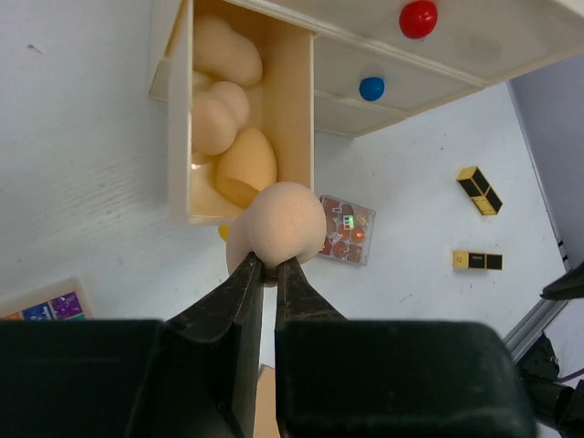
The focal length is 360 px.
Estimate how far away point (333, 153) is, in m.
0.402
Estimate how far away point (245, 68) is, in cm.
23.8
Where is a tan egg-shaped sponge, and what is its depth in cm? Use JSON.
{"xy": [224, 54], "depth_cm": 22.7}
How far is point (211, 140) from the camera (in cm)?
21.7
